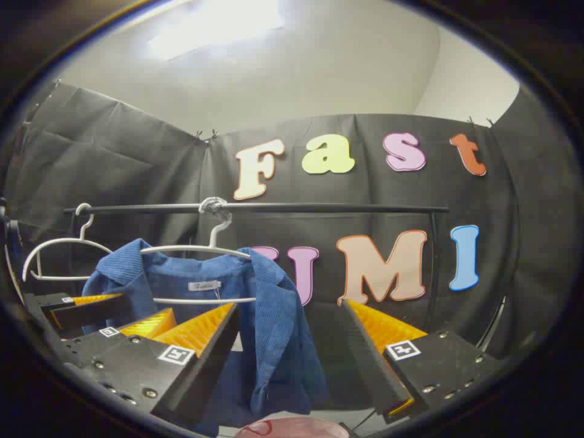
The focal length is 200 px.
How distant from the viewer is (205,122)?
4.761 ft

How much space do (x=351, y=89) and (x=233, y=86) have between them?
991 mm

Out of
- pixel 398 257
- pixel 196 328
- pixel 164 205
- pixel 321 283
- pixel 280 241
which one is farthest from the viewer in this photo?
pixel 280 241

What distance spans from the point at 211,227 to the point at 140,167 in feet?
1.74

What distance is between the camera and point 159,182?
31.05 inches

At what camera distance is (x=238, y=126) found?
134.8 cm

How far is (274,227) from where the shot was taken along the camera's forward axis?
82.7 cm

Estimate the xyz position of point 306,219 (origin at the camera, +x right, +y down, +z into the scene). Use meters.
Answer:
(0.061, 0.004, 0.787)

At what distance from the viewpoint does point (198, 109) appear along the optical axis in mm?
1396

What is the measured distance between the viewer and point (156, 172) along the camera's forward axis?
0.78m

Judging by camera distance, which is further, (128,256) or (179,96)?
(179,96)

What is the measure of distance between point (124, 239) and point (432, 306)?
1164mm

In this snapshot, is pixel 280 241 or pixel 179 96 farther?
pixel 179 96

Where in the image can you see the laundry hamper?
[291, 427]

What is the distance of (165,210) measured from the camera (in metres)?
0.29

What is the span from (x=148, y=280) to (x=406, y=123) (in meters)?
1.20

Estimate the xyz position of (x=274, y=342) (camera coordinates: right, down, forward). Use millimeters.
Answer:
(-29, 250, 277)

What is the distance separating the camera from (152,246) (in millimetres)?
728
